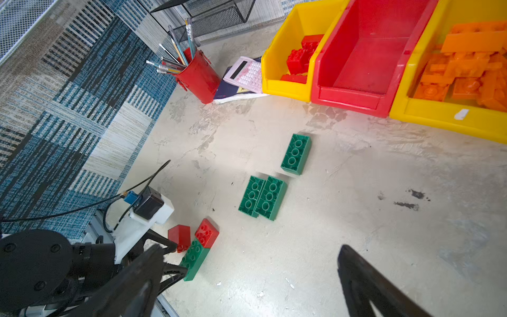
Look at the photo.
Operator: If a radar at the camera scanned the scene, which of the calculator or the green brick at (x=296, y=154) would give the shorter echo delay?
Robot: the green brick
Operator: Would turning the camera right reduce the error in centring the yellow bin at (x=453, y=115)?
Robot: yes
